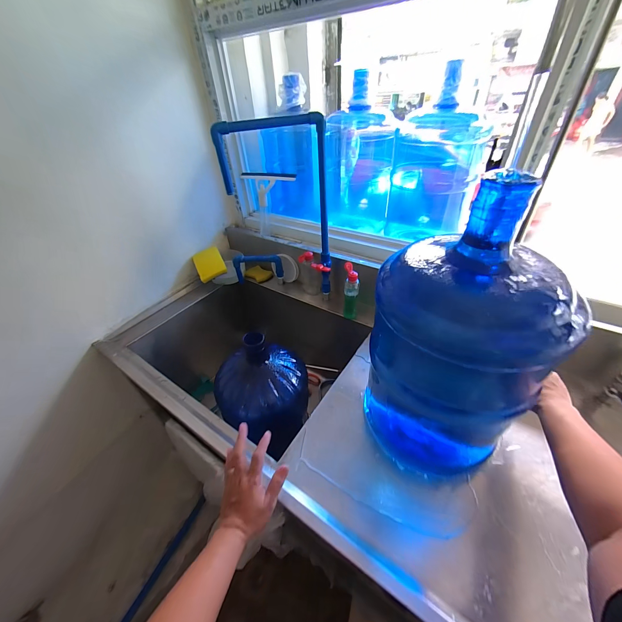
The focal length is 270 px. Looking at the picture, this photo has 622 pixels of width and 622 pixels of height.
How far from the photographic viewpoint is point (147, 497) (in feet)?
3.665

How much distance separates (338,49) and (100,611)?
2149mm

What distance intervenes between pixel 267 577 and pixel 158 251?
127.1 centimetres

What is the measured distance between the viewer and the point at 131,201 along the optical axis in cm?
83.7

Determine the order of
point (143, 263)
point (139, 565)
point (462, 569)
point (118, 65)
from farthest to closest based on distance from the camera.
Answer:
point (139, 565)
point (143, 263)
point (118, 65)
point (462, 569)

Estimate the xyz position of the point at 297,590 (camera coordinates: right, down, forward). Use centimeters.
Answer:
(-5.0, 102.7, 100.4)

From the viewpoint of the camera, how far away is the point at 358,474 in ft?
1.737

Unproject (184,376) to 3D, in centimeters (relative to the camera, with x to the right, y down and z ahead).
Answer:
(-49.2, 25.4, 105.9)

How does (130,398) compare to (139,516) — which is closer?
(130,398)

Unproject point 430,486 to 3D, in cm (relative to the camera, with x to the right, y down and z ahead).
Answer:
(21.9, 32.2, 50.0)

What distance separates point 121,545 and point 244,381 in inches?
37.36

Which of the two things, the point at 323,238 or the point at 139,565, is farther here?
the point at 139,565

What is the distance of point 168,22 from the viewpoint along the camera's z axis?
29.99 inches

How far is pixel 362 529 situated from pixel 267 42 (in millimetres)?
1459

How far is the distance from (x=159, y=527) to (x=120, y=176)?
1316 mm

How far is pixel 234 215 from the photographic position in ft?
3.913

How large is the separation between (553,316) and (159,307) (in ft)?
3.394

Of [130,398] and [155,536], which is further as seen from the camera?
[155,536]

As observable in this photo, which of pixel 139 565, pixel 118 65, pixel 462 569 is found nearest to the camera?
pixel 462 569

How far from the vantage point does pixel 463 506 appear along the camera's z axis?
471 millimetres

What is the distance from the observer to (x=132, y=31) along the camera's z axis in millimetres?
719

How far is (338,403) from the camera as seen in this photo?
640mm

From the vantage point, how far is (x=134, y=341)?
838 mm
